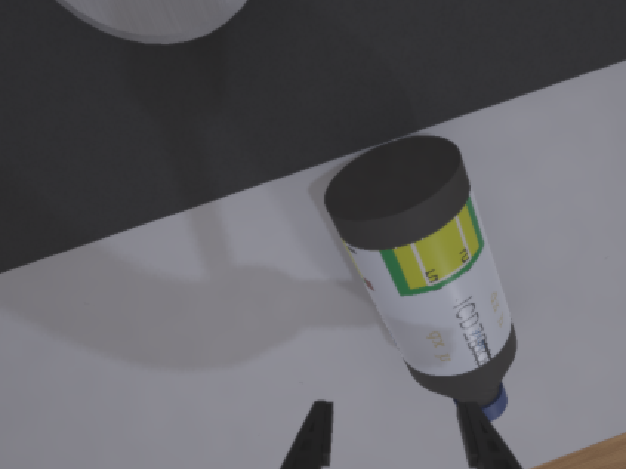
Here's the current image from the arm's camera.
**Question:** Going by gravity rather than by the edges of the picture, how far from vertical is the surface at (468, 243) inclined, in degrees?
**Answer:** Approx. 42°

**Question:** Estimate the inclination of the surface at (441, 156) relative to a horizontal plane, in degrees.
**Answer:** Approx. 90°

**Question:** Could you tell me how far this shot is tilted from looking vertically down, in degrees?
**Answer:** Approx. 36°

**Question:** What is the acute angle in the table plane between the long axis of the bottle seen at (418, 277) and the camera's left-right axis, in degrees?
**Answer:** Approx. 66°

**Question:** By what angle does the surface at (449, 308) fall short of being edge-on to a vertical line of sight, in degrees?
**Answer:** Approx. 79°

